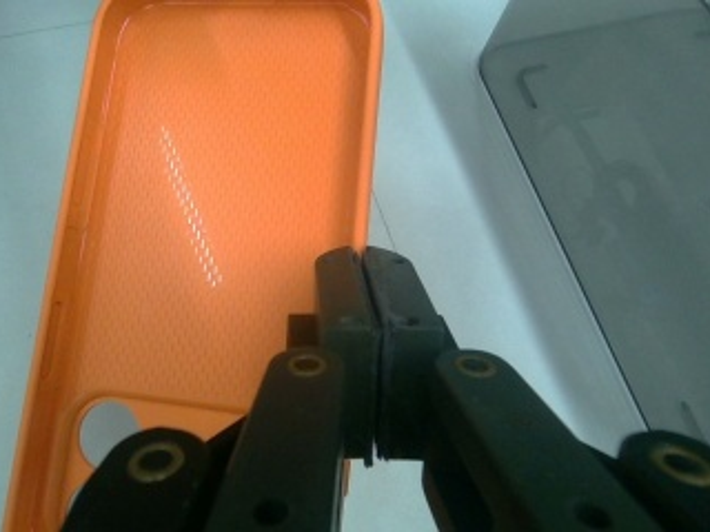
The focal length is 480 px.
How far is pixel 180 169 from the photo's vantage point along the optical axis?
0.351ft

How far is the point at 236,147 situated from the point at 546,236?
160mm

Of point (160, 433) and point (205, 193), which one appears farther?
point (205, 193)

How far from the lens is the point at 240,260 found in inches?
4.02

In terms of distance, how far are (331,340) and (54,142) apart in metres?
0.187

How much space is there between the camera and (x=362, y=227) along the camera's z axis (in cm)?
9.9

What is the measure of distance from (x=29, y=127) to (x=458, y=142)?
19.2cm

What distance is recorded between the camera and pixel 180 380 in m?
0.099

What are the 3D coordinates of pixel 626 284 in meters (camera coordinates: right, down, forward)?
(0.116, 0.008, 0.217)

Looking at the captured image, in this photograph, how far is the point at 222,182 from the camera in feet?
0.346

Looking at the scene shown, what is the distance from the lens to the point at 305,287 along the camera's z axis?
0.331 ft

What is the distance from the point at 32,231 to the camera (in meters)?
0.184

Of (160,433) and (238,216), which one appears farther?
(238,216)

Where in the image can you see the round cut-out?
(109, 428)

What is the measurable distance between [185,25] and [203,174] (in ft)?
0.122

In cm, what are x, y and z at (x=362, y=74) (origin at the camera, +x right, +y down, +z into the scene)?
(0.1, -4.2, 10.6)

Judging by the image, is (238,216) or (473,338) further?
(473,338)

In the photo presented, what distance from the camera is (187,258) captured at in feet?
0.339
